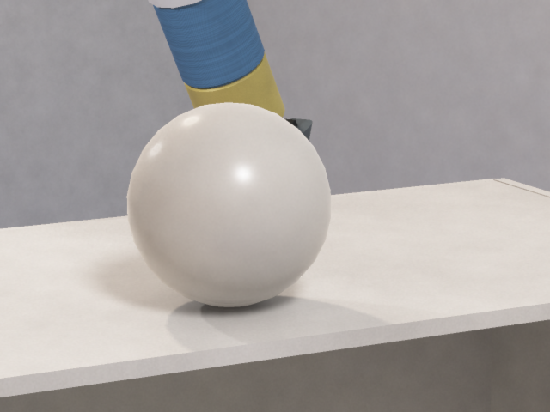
Length of the straight line joining the surface at (61, 83) and the ball at (229, 204)? No need to be exact. Use a full sentence.
=> In the real scene, the surface at (61, 83) and the ball at (229, 204) are separated by 354 cm, point to point.
Looking at this photo, would you say the ball at (229, 204) is nearer to the camera than the surface at (526, 173)? Reply YES or NO.
=> YES
What is the distance between the camera and the surface at (289, 138)? No need to be exact. Use a full sentence.
=> Looking through the camera, the surface at (289, 138) is about 57 cm away.
Check which of the surface at (516, 198) and the surface at (121, 213) is farther from the camera. Use a full sentence.
=> Of the surface at (516, 198) and the surface at (121, 213), the camera is farther from the surface at (121, 213).
How far back from the lens is the surface at (61, 83)? No need to be exact. Use a full sentence.
=> The scene depth at the surface at (61, 83) is 405 cm.
Which is at less depth: the surface at (257, 136) or the surface at (259, 59)? Use a full sentence.
=> Between the surface at (257, 136) and the surface at (259, 59), the one more in the foreground is the surface at (257, 136).
